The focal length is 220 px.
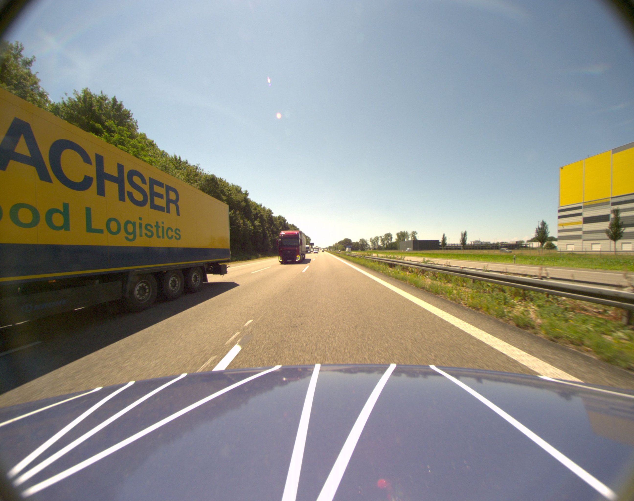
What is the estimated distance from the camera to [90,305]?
4486 mm

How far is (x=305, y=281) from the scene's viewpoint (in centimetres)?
1155

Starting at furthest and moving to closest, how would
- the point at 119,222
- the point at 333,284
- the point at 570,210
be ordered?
1. the point at 570,210
2. the point at 333,284
3. the point at 119,222

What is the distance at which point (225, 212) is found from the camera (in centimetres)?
1117

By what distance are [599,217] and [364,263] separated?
86492 millimetres

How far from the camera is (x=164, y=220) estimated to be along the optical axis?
6740 millimetres

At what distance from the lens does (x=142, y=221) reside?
19.3 ft

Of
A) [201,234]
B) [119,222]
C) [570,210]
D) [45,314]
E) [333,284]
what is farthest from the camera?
[570,210]

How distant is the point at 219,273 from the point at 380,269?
9831 millimetres

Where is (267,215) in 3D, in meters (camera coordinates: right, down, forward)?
(-15.81, -11.53, 69.19)

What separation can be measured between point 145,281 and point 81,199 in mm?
2452

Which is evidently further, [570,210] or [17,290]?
[570,210]

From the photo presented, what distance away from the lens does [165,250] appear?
22.0 feet

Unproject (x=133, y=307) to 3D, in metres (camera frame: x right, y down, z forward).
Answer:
(-4.68, 1.38, 5.65)

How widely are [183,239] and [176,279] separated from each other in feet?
4.42

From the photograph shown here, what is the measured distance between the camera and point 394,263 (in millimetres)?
15708

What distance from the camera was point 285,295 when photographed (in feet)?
26.7

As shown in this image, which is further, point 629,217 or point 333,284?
point 629,217

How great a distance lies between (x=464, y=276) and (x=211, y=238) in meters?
10.0

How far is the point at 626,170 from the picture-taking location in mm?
57058

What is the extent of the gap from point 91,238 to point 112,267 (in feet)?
2.50

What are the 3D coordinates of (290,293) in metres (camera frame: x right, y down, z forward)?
(-1.06, 1.56, 8.64)

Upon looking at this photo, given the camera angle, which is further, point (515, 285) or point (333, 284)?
point (333, 284)
